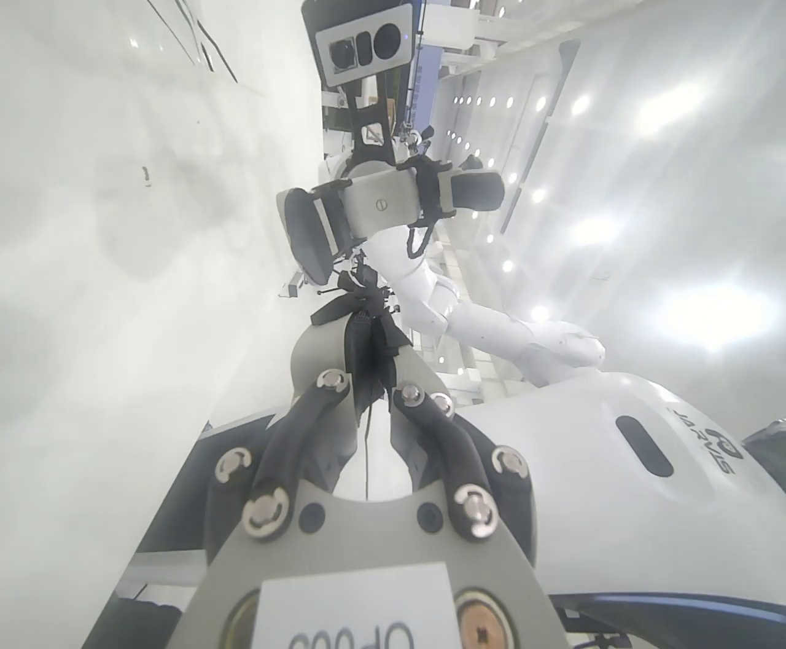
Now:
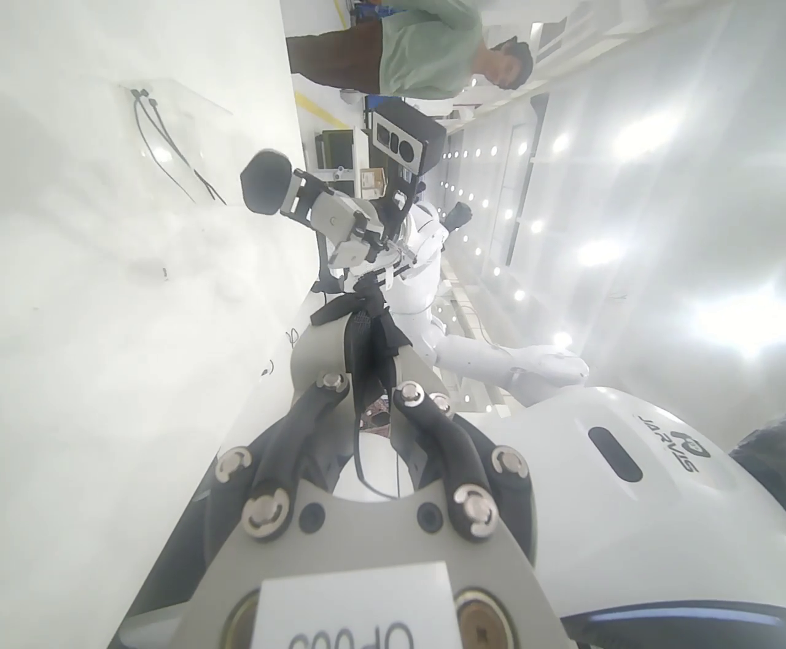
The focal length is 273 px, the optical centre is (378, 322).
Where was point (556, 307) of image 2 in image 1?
[541, 282]
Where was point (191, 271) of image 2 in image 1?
[182, 182]
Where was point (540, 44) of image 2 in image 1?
out of view
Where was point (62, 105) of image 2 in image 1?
out of view
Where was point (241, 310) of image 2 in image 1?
[241, 247]
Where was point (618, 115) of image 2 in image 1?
[647, 79]
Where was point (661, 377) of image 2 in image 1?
[622, 357]
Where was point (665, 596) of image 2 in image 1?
[683, 589]
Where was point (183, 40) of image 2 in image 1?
out of view
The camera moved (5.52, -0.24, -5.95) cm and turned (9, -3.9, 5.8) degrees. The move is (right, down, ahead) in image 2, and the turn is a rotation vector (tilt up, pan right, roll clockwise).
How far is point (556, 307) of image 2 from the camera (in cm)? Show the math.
Match in image 1: (541, 282)
Lens distortion: small
With the camera's turn undone = (541, 282) rotated by (-9, 3.9, -5.8) degrees = (562, 307)
Shift in x = 562 - 556 = 6 px, too small to triangulate
Depth ≈ 504.3 cm
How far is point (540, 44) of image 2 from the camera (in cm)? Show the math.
Match in image 1: out of view, so can't triangulate
Depth ≈ 442.4 cm
